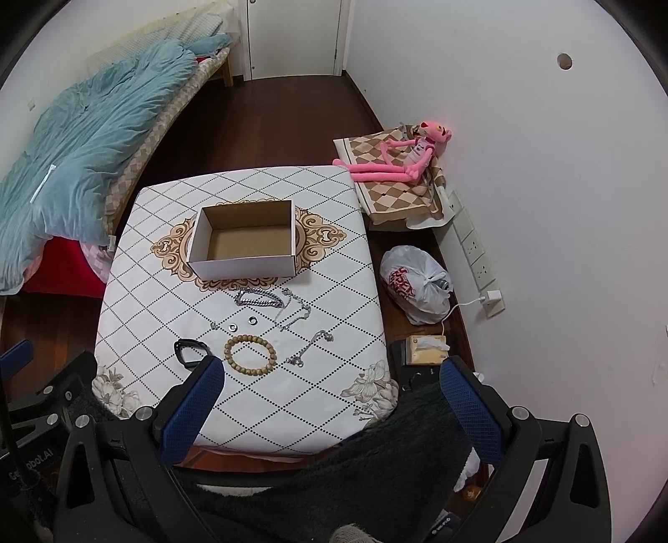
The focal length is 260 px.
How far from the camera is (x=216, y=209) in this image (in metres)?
0.44

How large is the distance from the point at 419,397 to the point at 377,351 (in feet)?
0.35

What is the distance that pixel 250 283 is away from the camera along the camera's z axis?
44.5 cm

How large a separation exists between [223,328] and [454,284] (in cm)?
80.1

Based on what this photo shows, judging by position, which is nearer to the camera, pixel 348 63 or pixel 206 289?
pixel 206 289

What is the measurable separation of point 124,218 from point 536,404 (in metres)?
1.40

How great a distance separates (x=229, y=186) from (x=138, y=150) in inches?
19.73

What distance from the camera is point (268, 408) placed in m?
0.36

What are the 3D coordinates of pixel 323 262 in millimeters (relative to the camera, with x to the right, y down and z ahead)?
(-15, -40, 475)

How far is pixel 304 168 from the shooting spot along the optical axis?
0.59 metres

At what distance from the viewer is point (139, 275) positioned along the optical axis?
1.408 ft

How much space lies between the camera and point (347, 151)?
37.99 inches

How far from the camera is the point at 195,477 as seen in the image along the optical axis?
0.32 metres

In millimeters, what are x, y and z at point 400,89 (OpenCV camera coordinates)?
(351, -995, 1006)

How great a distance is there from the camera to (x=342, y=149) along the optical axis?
0.98m

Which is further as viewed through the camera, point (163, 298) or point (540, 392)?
point (540, 392)
